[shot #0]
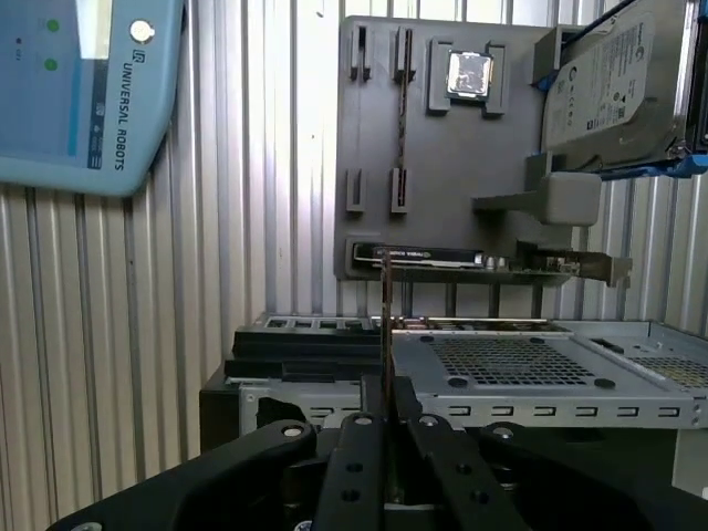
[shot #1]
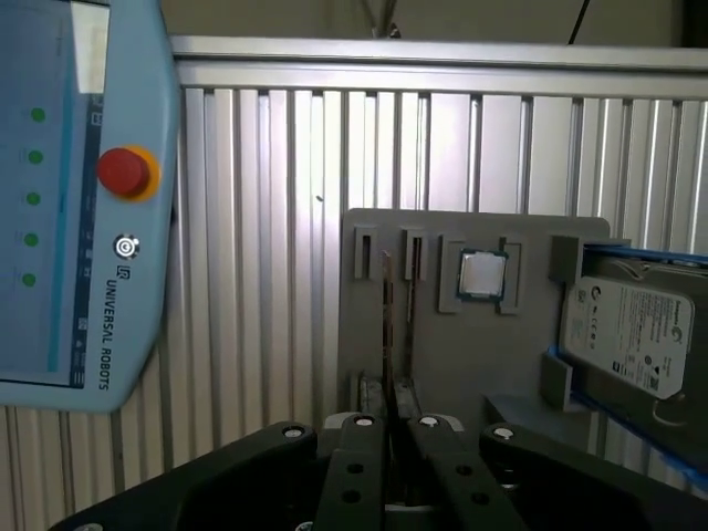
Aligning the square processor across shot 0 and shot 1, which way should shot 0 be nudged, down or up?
down
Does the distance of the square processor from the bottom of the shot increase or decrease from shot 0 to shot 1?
decrease
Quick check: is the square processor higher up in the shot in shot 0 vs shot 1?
yes
